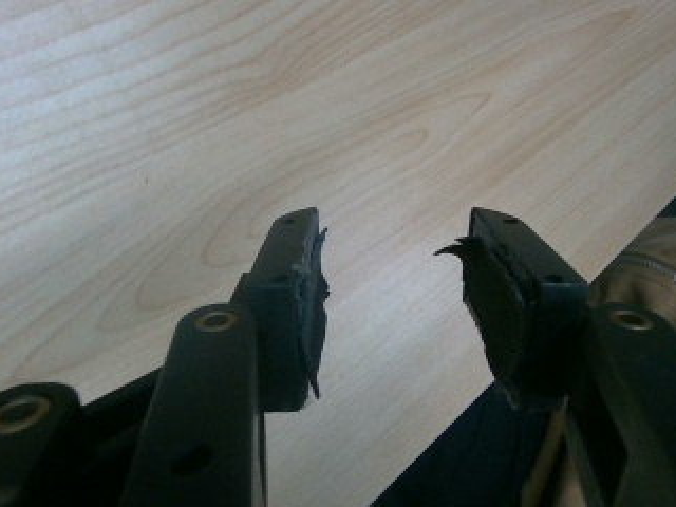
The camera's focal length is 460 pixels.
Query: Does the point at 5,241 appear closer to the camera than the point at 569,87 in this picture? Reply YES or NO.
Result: YES
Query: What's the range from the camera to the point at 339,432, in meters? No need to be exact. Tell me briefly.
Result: Looks like 0.20 m.
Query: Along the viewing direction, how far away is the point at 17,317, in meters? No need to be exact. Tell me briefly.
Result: It's 0.16 m away.
